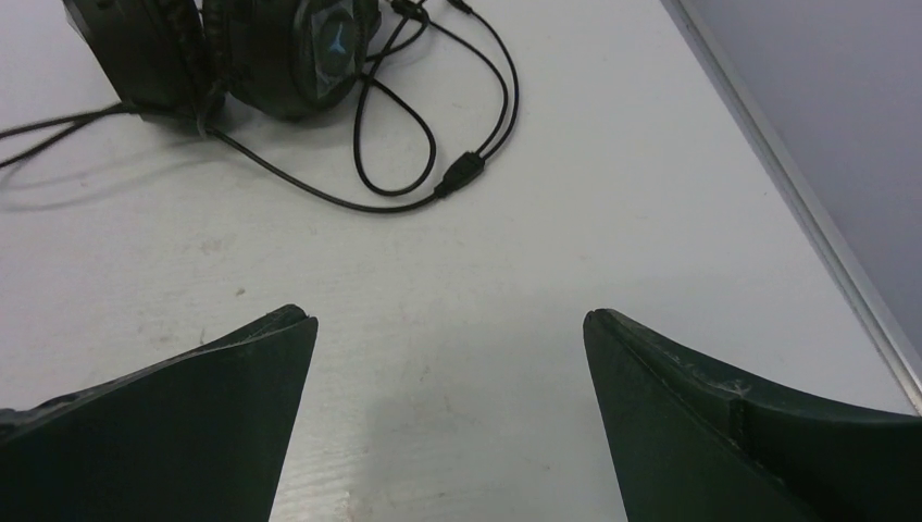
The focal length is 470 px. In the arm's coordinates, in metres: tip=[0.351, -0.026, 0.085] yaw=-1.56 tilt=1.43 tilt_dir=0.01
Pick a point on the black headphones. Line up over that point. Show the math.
Black headphones: pixel (273, 51)
Spot straight below the gripper: (451, 391)
Offset right in the image ≈ -0.090 m
Offset up in the image ≈ 0.152 m
Image right, in the arm's axes = (cos(yaw), sin(yaw)) = (cos(-1.56), sin(-1.56)) = (0.011, -1.000)
Image up, in the arm's axes = (-sin(yaw), cos(yaw)) = (1.000, 0.011)
Move = offset right × image right + offset up × image up = -0.090 × (0.011, -1.000) + 0.152 × (1.000, 0.011) = (0.151, 0.092) m
Target = tip + move = (0.351, -0.026) + (0.151, 0.092) = (0.502, 0.066) m
Length of the move = √(0.151² + 0.092²) = 0.177 m
Lined up already (within 0.02 m)? 0.177 ≥ 0.02, so no
